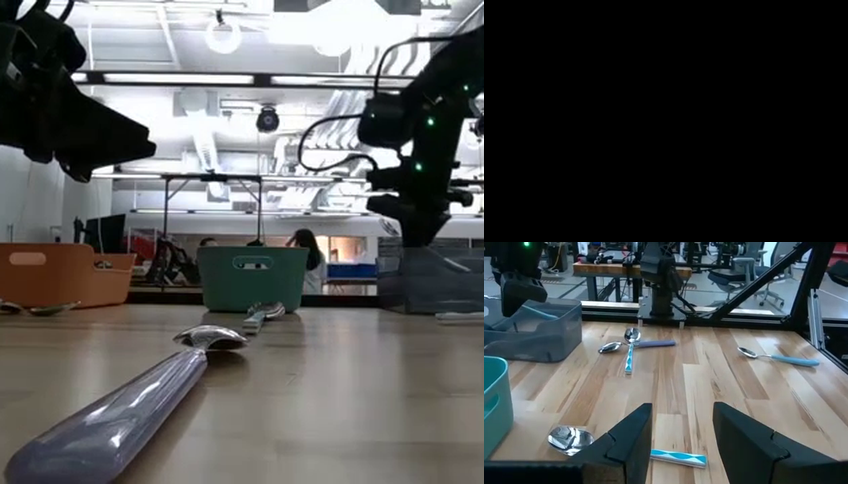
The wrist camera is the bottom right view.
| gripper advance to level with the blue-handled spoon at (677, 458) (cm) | 11.0 |
